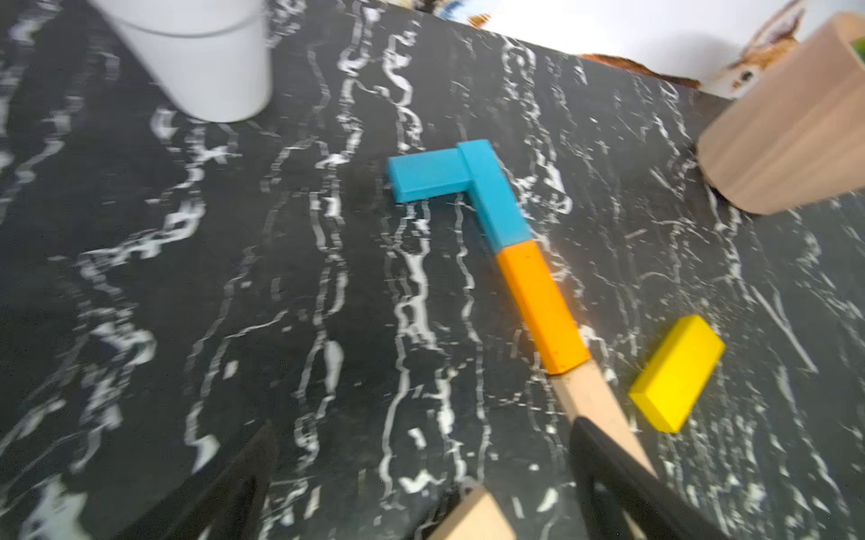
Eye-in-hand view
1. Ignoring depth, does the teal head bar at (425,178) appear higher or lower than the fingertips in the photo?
higher
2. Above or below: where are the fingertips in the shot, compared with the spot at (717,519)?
above
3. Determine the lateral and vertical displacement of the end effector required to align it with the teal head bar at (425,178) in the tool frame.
1 millimetre to the right, 39 millimetres up
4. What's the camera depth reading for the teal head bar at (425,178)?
~223 millimetres
